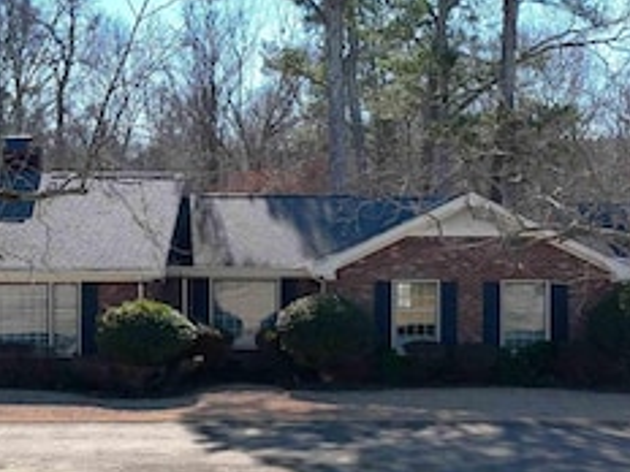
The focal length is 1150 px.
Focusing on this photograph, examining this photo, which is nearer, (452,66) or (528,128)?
(528,128)

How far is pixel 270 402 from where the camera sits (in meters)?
18.3

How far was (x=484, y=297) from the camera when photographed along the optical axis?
72.8 feet

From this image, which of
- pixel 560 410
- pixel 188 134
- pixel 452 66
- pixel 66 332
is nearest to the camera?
pixel 560 410

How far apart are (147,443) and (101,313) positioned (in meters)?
6.98

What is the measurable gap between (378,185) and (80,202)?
879 centimetres

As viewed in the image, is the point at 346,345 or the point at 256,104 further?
the point at 256,104

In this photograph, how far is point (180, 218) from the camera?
2455 centimetres

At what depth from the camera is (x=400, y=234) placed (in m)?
21.6

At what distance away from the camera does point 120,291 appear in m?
20.9

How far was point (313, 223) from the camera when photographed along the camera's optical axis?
24.3 metres

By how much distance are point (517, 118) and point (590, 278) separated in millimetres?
4925

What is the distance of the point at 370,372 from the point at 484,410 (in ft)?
10.8

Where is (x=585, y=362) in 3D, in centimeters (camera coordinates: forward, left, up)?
(2094, -474, -223)

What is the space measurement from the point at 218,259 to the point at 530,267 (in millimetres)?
5888

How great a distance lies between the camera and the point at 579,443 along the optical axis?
14.6 meters

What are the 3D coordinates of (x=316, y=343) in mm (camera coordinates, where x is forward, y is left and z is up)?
(19858, -6, -1839)

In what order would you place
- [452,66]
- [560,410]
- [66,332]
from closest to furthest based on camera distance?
[560,410] < [66,332] < [452,66]

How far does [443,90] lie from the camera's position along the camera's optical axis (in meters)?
27.6

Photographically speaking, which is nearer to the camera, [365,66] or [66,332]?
[66,332]

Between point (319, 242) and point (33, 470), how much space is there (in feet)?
38.6

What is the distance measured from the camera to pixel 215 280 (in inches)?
885

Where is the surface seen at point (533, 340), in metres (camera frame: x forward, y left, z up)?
(22.11, -4.07, -1.96)
